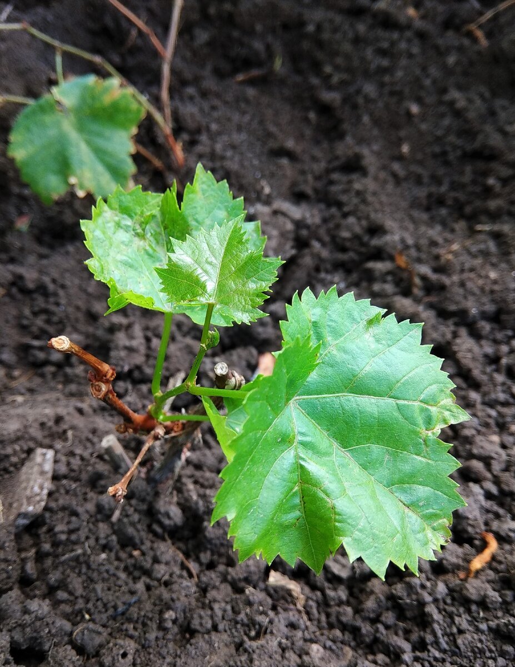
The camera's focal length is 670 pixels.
ok so the wood chip at (288, 586) and the green stem at (194, 367), which one is further away from the camera in this shot
Answer in a sentence. Answer: The wood chip is farther.
Report the depth value at the grape seedling at (309, 401). [cm] Answer in a sentence. Answer: It's about 21.5 cm away.
